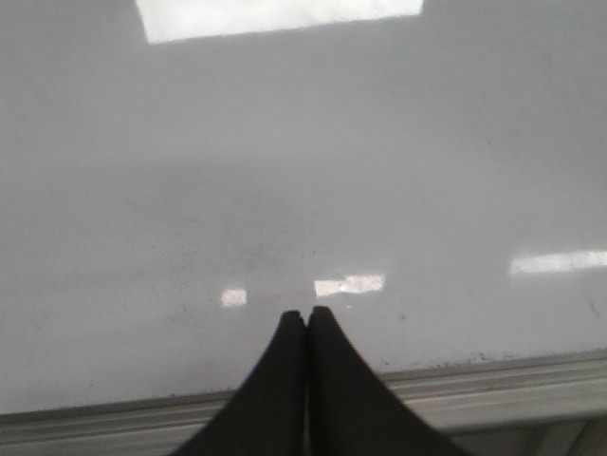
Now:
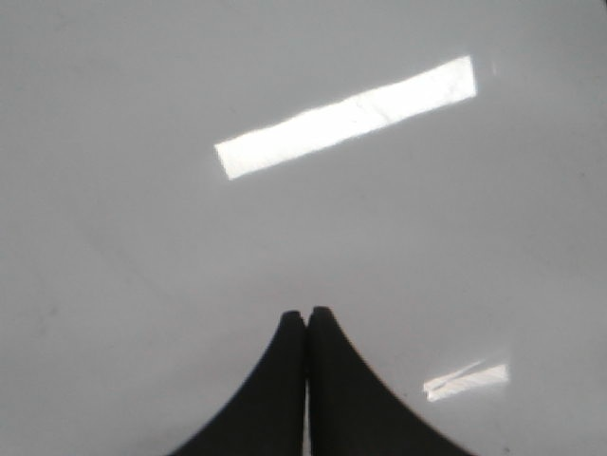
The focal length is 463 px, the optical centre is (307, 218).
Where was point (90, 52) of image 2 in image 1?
out of view
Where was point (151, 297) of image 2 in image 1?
[25, 94]
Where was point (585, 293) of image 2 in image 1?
[517, 179]
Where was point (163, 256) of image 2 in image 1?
[47, 46]
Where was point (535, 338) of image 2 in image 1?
[457, 216]
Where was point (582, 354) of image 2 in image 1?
[498, 239]
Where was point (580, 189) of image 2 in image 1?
[543, 71]
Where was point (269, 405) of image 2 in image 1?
on the gripper
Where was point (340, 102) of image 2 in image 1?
out of view
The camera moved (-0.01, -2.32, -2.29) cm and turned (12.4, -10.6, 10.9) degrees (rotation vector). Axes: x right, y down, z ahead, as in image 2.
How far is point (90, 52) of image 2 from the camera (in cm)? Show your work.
In image 1: out of view, so can't triangulate
Depth by eye ≈ 23.2 cm
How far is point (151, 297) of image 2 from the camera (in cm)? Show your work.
In image 1: (25, 94)
Lens distortion: small
Without the rotation = (25, 94) rotated by (-12.4, 10.6, -10.9) degrees = (129, 244)
Disparity in y = 244 − 297 = -53 px
Pixels from centre = 244 − 218 = 26 px
Depth = (focal length × move down − pixels from centre × move ahead) / disparity = (463 × (-2.32) − 26 × (-2.29)) / (-53) = (-1074.16 − (-59.54)) / (-53) = -1014.62 / (-53) = 19.1 cm
